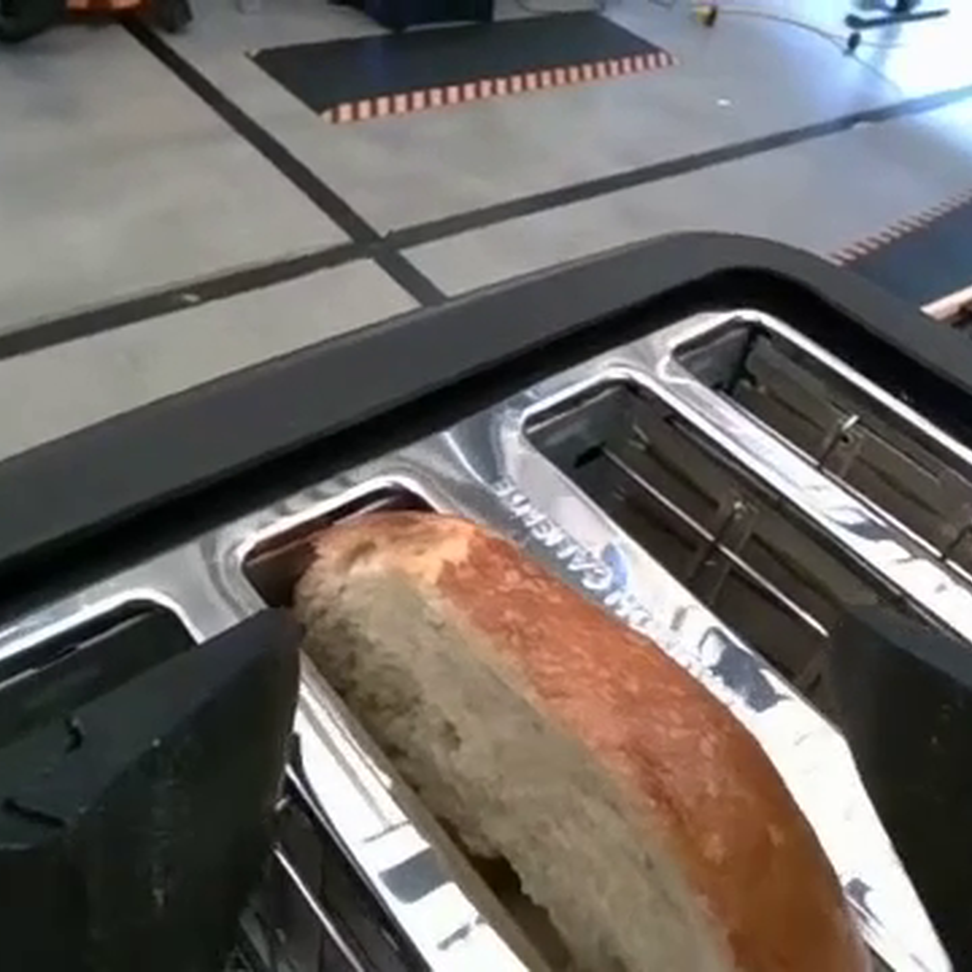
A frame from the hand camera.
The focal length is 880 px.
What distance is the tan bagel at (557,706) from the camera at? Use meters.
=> 0.099m
